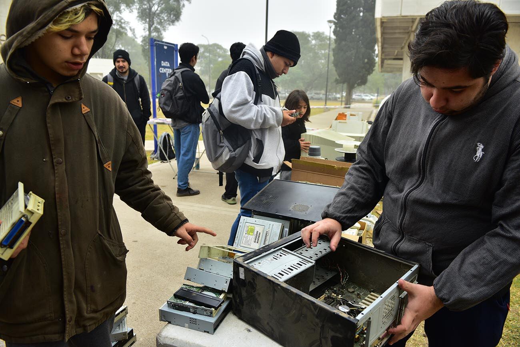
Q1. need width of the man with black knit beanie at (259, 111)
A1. I'd put it at 1.3 ft.

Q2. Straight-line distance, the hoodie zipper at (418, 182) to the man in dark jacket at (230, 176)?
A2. They're about 8.7 ft apart.

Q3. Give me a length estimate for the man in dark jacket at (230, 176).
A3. About 4.6 ft, I think.

